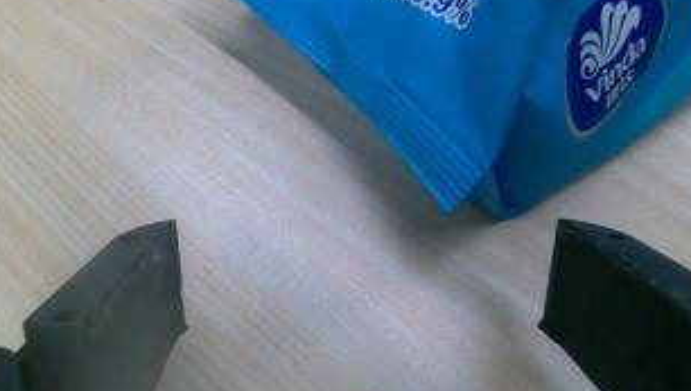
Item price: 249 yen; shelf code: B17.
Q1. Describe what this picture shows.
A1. A blue Vinda soft pack rests on a light wood-grain surface, with two dark gripper fingers at the lower corners of the view.

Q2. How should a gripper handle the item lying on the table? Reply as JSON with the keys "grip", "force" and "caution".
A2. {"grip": "close the fingers around the main body rather than the thin sealed edge", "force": "gentle", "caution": "avoid tearing or crushing the soft wrapper"}

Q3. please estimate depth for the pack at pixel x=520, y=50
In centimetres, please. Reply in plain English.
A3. Roughly 9.3 cm.

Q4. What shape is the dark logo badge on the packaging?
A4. Oval

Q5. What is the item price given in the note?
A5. 249 yen

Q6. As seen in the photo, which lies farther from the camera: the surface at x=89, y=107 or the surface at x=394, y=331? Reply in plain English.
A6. The surface at x=89, y=107 is the more distant one.

